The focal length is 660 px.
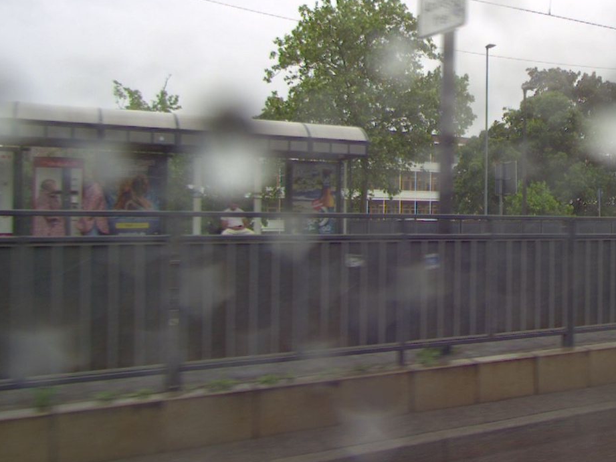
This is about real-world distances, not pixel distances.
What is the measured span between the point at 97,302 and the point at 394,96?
2646 cm

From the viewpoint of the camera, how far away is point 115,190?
1517 centimetres

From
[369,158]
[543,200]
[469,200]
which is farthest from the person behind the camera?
[469,200]

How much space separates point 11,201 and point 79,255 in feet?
6.30

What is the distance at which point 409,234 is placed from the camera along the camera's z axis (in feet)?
57.8

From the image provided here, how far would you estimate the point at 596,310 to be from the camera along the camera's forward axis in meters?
4.98

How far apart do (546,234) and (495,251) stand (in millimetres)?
4835

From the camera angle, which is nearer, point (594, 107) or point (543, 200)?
point (543, 200)

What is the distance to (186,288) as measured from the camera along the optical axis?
3.92 m

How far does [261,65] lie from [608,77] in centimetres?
2626

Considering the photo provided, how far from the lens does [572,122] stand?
149 ft

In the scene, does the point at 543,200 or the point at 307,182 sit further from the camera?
the point at 543,200

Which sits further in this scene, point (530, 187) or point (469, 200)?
point (469, 200)

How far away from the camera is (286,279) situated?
406 centimetres

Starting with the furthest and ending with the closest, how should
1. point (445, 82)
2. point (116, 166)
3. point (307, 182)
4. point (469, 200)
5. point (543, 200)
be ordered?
point (469, 200) → point (543, 200) → point (445, 82) → point (307, 182) → point (116, 166)

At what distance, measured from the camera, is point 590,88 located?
145 feet

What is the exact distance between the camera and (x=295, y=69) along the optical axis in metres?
30.5

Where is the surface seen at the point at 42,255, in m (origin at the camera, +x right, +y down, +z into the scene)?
(-5.06, 0.44, 14.07)

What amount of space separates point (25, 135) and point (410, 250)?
8.34 metres

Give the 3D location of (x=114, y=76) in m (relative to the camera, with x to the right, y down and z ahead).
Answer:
(-8.00, -6.32, 29.67)

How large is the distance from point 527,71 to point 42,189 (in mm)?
41496

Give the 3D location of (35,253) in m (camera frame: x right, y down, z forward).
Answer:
(-5.09, 0.39, 13.85)

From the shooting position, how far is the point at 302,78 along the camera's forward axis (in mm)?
28036
